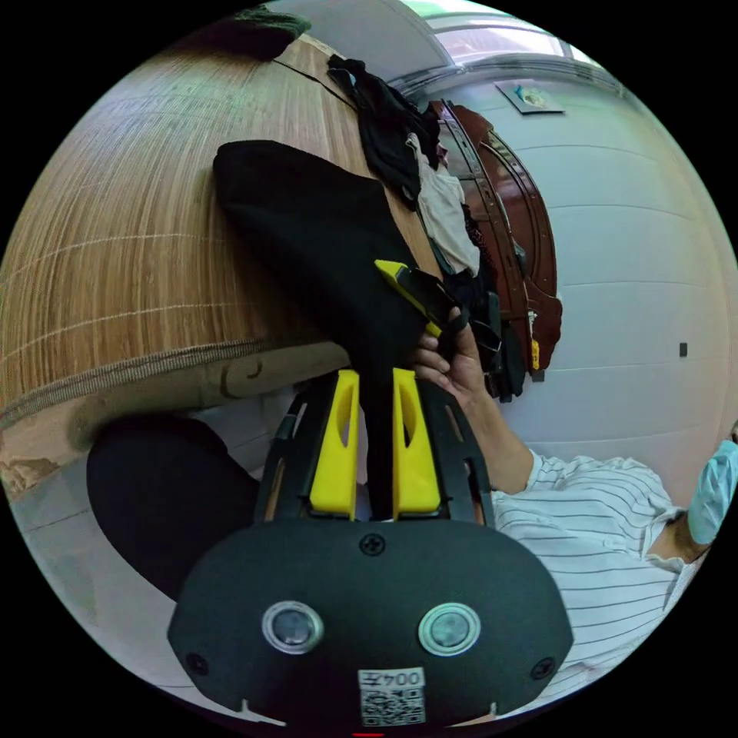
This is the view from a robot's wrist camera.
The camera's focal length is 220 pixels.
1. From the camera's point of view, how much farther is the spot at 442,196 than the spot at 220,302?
roughly 58 centimeters
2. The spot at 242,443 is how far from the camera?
roughly 70 centimeters
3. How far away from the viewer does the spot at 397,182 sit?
roughly 47 centimeters
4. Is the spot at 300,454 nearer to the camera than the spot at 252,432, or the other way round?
the spot at 300,454
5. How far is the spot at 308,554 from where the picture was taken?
roughly 4 centimeters
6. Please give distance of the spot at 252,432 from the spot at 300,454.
roughly 81 centimeters
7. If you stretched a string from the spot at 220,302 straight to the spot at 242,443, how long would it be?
roughly 71 centimeters
